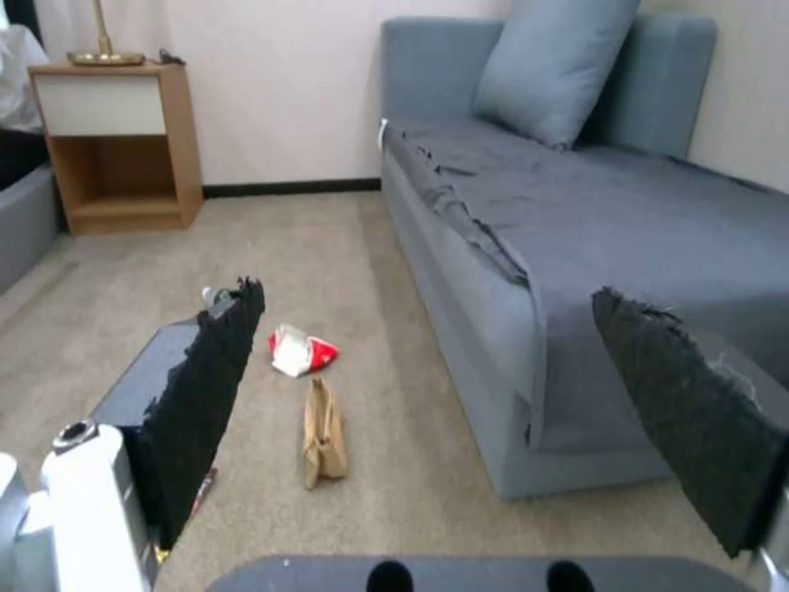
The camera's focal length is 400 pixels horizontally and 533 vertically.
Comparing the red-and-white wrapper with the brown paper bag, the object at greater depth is the red-and-white wrapper.
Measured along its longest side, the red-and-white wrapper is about 14.5 centimeters.
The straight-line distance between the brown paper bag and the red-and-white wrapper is 23.0 centimeters.
